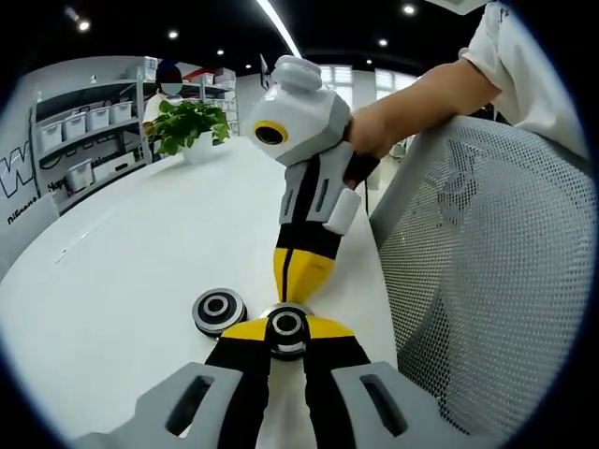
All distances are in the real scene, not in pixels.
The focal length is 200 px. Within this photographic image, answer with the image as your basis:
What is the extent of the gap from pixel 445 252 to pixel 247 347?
7.41 inches

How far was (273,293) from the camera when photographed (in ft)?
0.55

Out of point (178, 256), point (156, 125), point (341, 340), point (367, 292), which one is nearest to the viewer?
point (341, 340)

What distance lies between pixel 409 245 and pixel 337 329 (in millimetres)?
164

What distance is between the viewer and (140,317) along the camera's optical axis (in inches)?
5.09

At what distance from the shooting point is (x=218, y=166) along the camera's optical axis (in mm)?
628

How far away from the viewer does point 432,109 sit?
0.535 feet

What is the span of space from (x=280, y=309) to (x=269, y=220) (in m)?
0.17

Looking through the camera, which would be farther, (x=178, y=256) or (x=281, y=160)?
(x=178, y=256)

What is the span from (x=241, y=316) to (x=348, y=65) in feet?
20.81

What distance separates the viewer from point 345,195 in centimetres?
12.9

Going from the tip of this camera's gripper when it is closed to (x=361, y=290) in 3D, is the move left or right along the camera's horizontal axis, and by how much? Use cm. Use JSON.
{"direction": "right", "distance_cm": 5.7}

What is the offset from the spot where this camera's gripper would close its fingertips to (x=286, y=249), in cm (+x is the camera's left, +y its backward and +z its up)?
(1.0, -4.4, 4.1)

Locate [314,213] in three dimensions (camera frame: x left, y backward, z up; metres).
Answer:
(-0.014, -0.140, 0.010)

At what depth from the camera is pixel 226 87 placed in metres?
3.29

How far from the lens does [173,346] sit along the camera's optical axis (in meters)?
0.11

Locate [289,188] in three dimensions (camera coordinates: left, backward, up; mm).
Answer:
(5, -185, 37)

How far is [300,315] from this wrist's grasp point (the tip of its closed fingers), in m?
0.01

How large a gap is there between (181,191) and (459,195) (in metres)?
0.53

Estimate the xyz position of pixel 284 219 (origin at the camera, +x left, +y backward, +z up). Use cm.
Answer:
(0.9, -17.7, 0.8)

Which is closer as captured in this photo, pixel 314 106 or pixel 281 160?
pixel 314 106

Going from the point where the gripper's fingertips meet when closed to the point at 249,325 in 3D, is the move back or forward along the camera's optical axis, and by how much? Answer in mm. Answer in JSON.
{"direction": "back", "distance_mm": 23}

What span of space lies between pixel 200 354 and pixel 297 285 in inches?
3.57

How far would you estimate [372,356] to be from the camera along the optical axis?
11.0 cm

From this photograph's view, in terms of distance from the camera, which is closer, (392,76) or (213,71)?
(213,71)

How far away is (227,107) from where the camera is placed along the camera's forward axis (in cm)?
360.3

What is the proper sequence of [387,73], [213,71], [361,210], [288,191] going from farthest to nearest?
[387,73]
[213,71]
[361,210]
[288,191]
